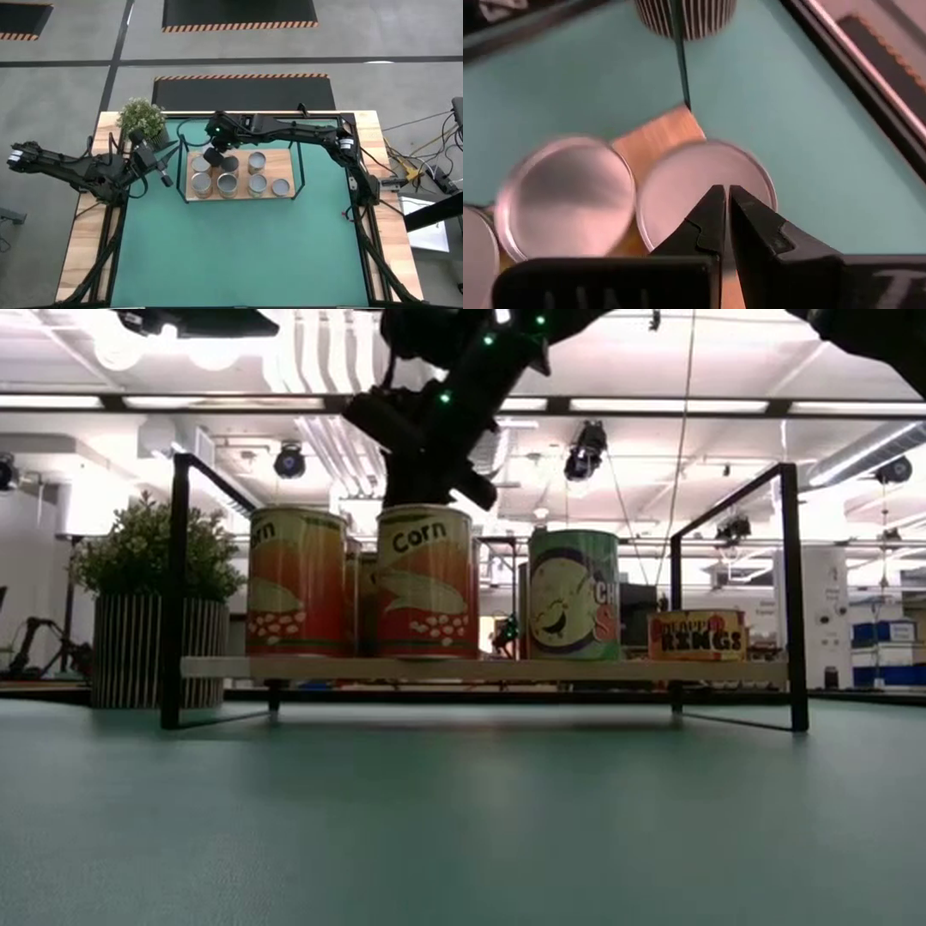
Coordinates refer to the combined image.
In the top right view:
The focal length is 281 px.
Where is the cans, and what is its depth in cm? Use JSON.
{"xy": [565, 198], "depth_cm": 13.1}
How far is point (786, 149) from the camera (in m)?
0.286
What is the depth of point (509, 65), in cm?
32.3
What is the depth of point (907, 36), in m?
1.158
